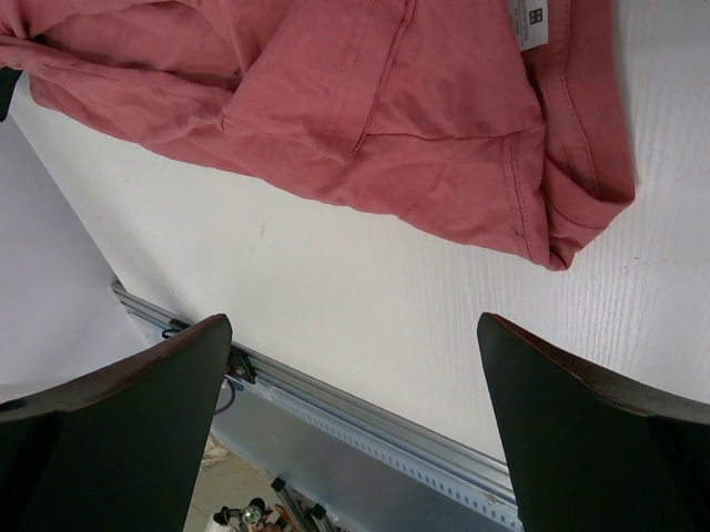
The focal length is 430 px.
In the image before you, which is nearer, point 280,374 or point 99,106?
point 99,106

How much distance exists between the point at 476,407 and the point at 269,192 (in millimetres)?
272

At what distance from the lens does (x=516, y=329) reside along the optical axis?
0.405ft

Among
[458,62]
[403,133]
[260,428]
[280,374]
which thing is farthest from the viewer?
[260,428]

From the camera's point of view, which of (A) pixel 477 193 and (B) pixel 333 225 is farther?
(B) pixel 333 225

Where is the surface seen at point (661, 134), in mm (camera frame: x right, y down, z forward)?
(139, -62, 195)

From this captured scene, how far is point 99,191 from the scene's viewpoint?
0.610m

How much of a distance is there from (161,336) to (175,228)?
416 millimetres

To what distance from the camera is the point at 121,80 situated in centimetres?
36.9

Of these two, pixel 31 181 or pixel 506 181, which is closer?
pixel 506 181

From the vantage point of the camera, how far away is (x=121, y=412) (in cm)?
8.2

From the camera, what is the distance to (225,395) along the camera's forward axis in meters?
0.856

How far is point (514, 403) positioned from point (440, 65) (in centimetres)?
16.9

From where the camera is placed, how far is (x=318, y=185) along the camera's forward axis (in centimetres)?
30.1

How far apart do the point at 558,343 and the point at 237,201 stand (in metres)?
0.308

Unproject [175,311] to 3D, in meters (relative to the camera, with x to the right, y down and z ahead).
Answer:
(-0.309, 0.069, 0.740)

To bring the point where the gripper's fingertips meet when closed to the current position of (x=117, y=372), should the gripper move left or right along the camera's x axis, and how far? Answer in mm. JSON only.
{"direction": "left", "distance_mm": 50}

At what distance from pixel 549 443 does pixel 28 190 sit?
0.882m

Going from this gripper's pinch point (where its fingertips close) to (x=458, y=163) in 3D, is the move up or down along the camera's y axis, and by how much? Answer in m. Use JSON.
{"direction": "up", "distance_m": 0.074}

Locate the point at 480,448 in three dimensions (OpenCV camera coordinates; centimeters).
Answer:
(12.6, 17.9, 43.6)

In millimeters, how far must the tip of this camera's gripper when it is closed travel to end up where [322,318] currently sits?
317

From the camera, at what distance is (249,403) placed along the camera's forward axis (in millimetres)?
799

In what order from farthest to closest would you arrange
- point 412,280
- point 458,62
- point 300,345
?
point 300,345, point 412,280, point 458,62

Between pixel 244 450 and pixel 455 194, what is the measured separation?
1014 mm

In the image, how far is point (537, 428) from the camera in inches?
4.00

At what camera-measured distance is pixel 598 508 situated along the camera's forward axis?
0.252 ft

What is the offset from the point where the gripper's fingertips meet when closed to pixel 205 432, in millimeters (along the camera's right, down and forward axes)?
(-43, 30, -21)
